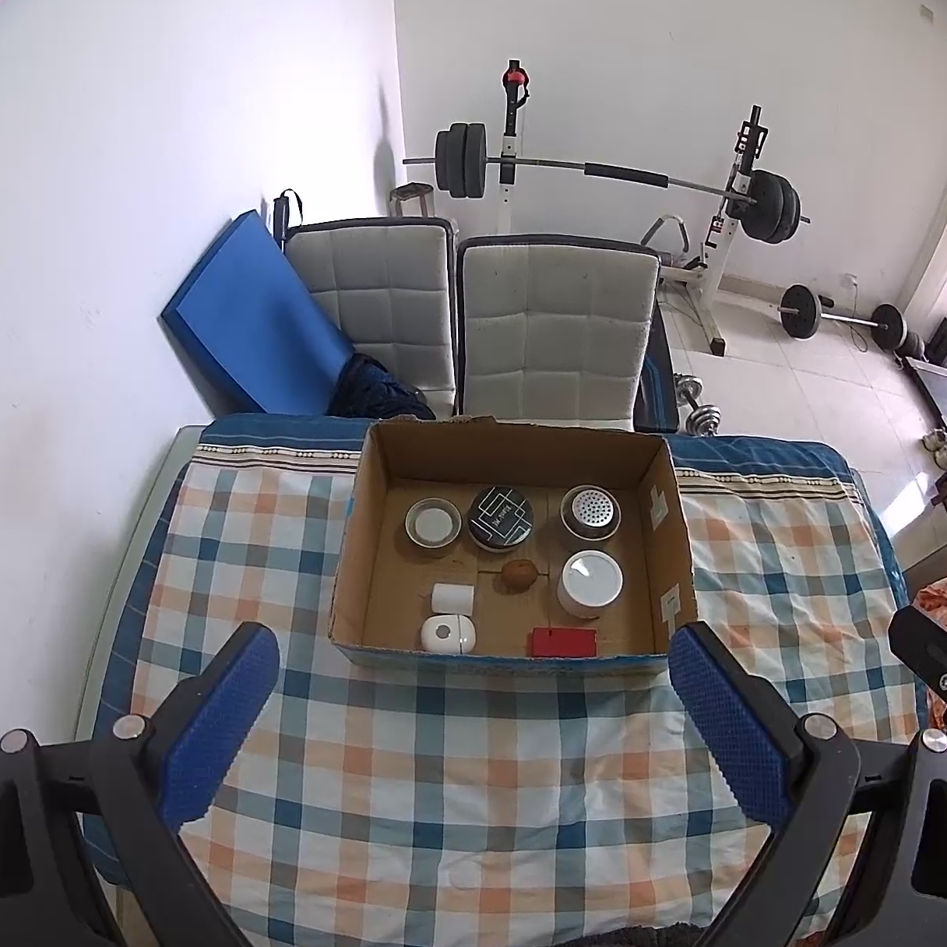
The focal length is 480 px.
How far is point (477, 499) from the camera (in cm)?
54.9
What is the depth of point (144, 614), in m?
0.491
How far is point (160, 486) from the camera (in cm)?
63.1
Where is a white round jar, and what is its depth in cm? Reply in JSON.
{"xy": [589, 582], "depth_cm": 48.6}
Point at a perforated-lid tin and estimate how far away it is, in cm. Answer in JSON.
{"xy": [591, 512], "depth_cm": 51.0}
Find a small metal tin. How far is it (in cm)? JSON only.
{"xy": [431, 523], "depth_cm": 53.9}
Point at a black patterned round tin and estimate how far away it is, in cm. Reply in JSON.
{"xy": [501, 515], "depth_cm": 54.3}
